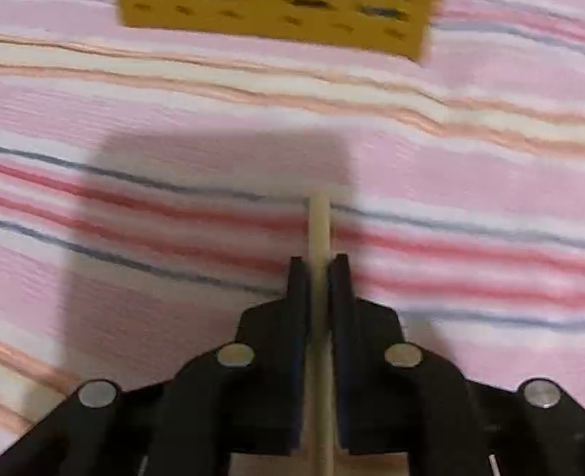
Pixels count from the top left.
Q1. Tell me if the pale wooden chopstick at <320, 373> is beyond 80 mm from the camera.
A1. yes

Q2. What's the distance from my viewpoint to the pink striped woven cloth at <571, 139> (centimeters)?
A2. 15.7 cm

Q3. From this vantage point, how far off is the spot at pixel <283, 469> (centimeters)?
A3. 11.1 cm

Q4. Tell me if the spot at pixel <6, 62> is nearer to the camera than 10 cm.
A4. no

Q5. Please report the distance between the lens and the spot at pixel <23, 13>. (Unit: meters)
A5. 0.195 m

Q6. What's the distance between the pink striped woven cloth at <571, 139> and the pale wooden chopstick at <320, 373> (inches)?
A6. 5.3 in

